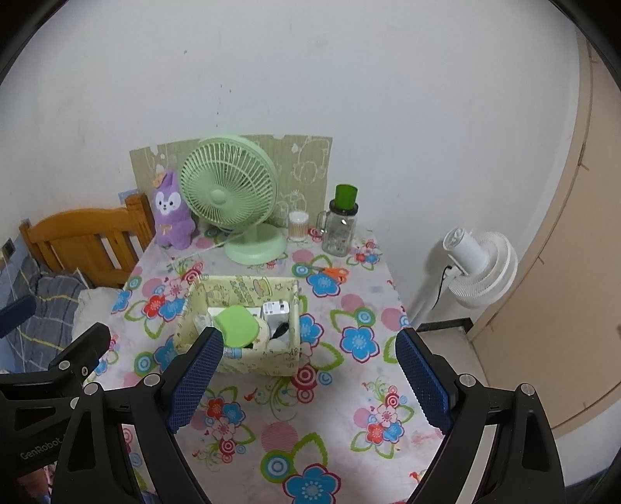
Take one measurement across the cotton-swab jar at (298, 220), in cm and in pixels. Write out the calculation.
Actual span ≈ 8.0 cm
Edge pixels: (297, 238), (299, 210)
Span in pixels = √((299 - 297)² + (238 - 210)²) = 28 px
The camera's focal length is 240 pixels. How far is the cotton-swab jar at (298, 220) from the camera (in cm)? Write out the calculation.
Depth = focal length × actual span / span in pixels = 240 × 8.0 / 28 = 68.6 cm
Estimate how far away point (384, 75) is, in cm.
44.3
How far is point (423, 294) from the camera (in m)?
1.031
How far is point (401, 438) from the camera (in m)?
0.304
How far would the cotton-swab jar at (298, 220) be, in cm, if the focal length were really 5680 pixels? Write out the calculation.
Depth = focal length × actual span / span in pixels = 5680 × 8.0 / 28 = 1622.9 cm
